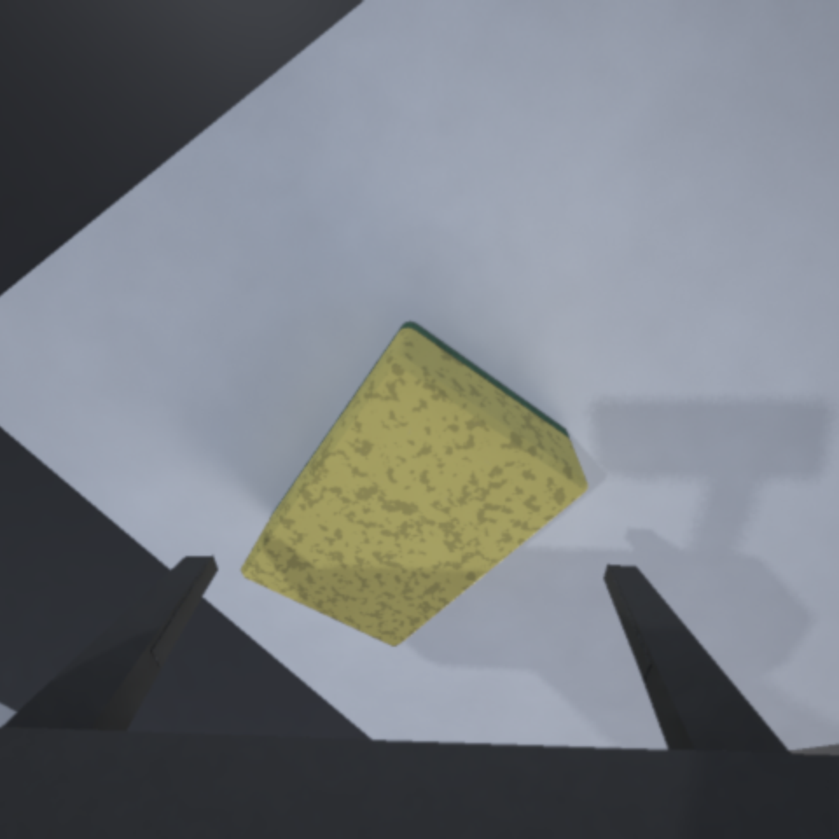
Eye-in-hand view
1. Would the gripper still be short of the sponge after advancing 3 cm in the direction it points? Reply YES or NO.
NO
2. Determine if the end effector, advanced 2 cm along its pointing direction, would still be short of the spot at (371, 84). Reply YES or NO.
YES
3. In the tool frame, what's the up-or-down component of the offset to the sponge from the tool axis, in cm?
up: 1.3 cm
